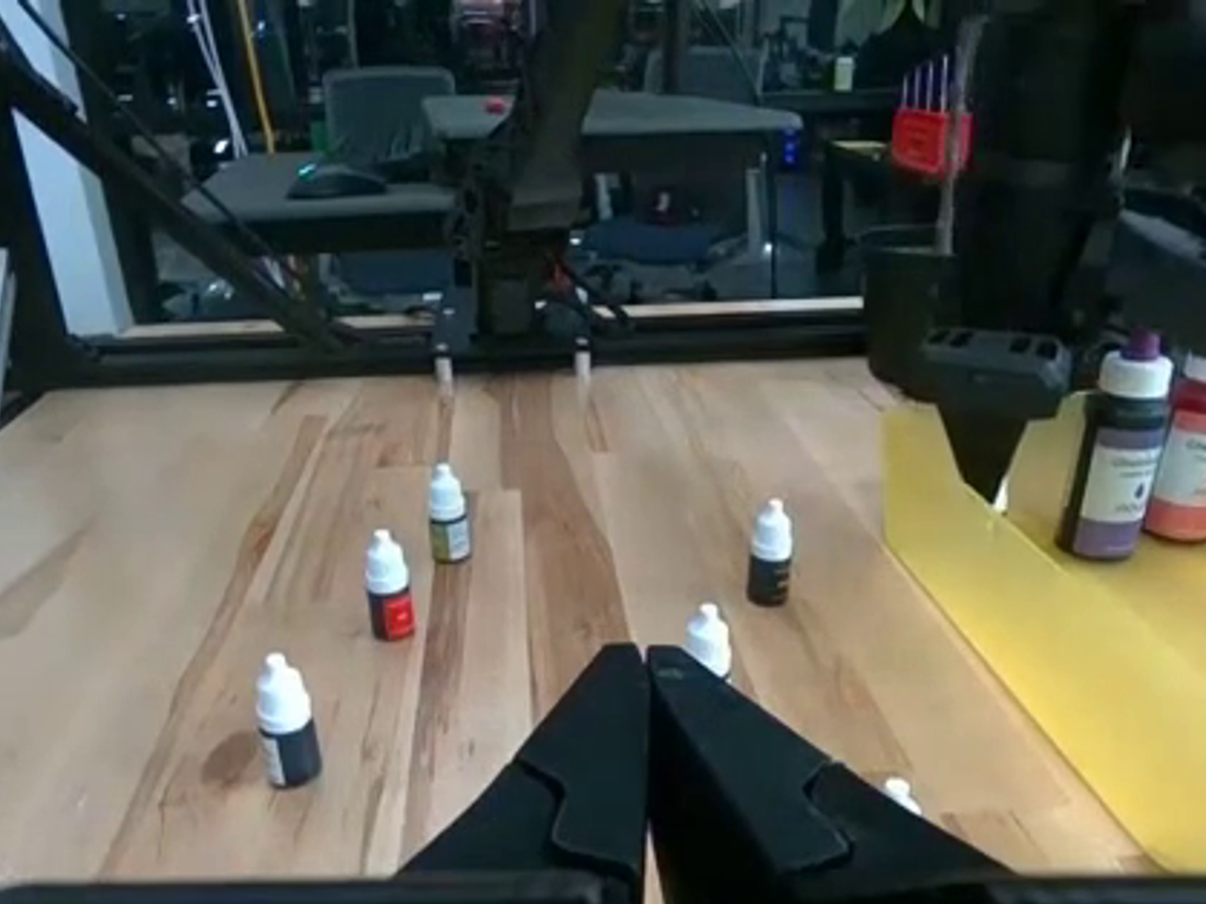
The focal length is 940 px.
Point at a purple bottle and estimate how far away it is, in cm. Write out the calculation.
Location: (1126, 407)
Opposite edges: (1084, 438), (1160, 454)
Size in the image = √((1160 − 1084)² + (454 − 438)²) = 78 px
True size ≈ 3.5 cm
Depth = focal length × true size / size in the image = 940 × 3.5 / 78 = 42.2 cm
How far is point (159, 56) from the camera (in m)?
3.04
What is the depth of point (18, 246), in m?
0.68
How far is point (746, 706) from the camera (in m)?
0.09
